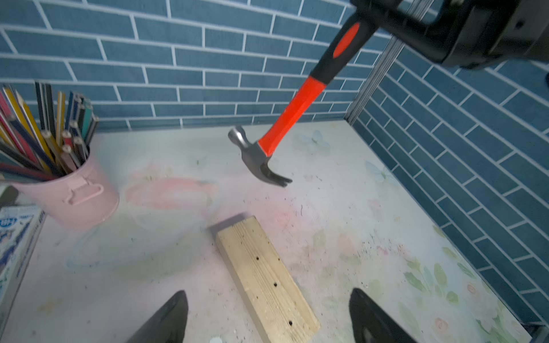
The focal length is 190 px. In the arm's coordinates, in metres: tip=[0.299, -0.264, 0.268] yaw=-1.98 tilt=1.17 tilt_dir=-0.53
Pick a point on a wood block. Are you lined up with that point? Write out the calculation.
Wood block: at (281, 312)
Going straight down, the gripper lands at: (221, 333)
Gap right in the picture ≈ 0.081 m
Gap up in the picture ≈ 0.022 m
Picture right, in the arm's axes = (cos(yaw), sin(yaw)) = (cos(-1.98), sin(-1.98)) = (-0.398, -0.917)
Picture up, in the arm's axes = (-sin(yaw), cos(yaw)) = (0.917, -0.398)
Move = gap right · picture right + gap up · picture up = 0.081 · (-0.398, -0.917) + 0.022 · (0.917, -0.398) = (-0.012, -0.083) m
Goal = tip + move = (0.299, -0.264) + (-0.012, -0.083) = (0.287, -0.347) m
Length of the move = √((-0.012)² + (-0.083)²) = 0.084 m
Lined up (within 0.02 m)? 0.084 ≥ 0.02, so no
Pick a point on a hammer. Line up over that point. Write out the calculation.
Hammer: at (359, 29)
Going straight down, the gripper lands at: (221, 333)
Gap right in the picture ≈ 0.055 m
Gap up in the picture ≈ 0.169 m
Picture right, in the arm's axes = (cos(yaw), sin(yaw)) = (cos(-1.98), sin(-1.98)) = (-0.398, -0.917)
Picture up, in the arm's axes = (-sin(yaw), cos(yaw)) = (0.917, -0.398)
Move = gap right · picture right + gap up · picture up = 0.055 · (-0.398, -0.917) + 0.169 · (0.917, -0.398) = (0.133, -0.118) m
Goal = tip + move = (0.299, -0.264) + (0.133, -0.118) = (0.432, -0.382) m
Length of the move = √(0.133² + (-0.118)²) = 0.178 m
Lined up already (within 0.02 m)? 0.178 ≥ 0.02, so no
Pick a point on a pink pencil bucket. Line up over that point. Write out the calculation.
Pink pencil bucket: at (79, 198)
Going straight down, the gripper lands at: (221, 333)
Gap right in the picture ≈ -0.233 m
Gap up in the picture ≈ 0.143 m
Picture right, in the arm's axes = (cos(yaw), sin(yaw)) = (cos(-1.98), sin(-1.98)) = (-0.398, -0.917)
Picture up, in the arm's axes = (-sin(yaw), cos(yaw)) = (0.917, -0.398)
Move = gap right · picture right + gap up · picture up = -0.233 · (-0.398, -0.917) + 0.143 · (0.917, -0.398) = (0.224, 0.157) m
Goal = tip + move = (0.299, -0.264) + (0.224, 0.157) = (0.523, -0.107) m
Length of the move = √(0.224² + 0.157²) = 0.274 m
Lined up already (within 0.02 m)? 0.274 ≥ 0.02, so no
